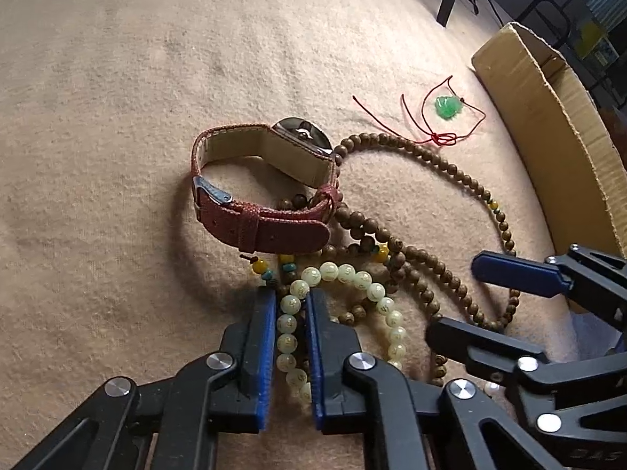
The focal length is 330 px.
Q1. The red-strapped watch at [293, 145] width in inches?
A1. About 2.1 inches.

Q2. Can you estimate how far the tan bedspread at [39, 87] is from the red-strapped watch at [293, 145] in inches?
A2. About 5.4 inches.

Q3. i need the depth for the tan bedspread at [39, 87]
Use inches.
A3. About 4.9 inches.

